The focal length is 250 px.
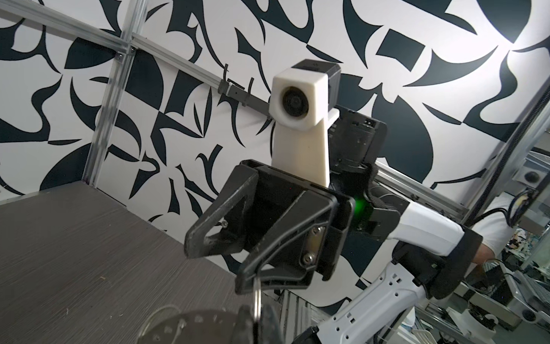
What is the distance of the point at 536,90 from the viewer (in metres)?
0.64

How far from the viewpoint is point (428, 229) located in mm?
385

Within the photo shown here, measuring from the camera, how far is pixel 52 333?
0.38 m

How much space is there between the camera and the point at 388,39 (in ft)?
2.15

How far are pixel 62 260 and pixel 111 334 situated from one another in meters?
0.20

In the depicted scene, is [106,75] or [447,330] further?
[447,330]

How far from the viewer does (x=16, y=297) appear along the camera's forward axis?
0.40 meters

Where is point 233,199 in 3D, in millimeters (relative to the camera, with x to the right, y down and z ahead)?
(-29, 18, 175)

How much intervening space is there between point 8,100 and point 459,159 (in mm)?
1055

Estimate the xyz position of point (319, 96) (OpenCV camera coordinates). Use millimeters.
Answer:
(27, -43, 160)

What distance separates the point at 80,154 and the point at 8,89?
276mm

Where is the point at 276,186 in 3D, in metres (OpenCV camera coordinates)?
(0.001, 0.010, 0.196)

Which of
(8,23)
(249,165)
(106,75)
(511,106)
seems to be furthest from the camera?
(106,75)

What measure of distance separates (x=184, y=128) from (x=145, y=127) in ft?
0.45

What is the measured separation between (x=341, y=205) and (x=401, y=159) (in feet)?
1.90

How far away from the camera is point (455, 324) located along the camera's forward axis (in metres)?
1.13

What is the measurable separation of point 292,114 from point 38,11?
23.93 inches

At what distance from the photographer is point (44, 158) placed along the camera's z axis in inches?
25.11

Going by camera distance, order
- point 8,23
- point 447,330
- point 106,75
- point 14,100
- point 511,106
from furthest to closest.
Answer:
point 447,330 > point 106,75 > point 511,106 > point 14,100 > point 8,23

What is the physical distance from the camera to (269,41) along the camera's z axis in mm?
688

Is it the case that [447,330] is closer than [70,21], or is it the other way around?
[70,21]

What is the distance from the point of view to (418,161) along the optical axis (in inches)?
27.22

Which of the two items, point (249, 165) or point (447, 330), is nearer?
point (249, 165)
